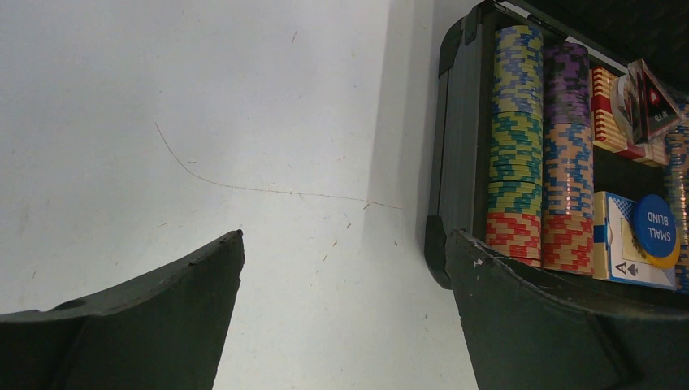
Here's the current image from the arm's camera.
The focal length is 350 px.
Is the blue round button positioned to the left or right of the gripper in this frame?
Right.

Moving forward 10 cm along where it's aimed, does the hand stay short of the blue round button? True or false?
False.

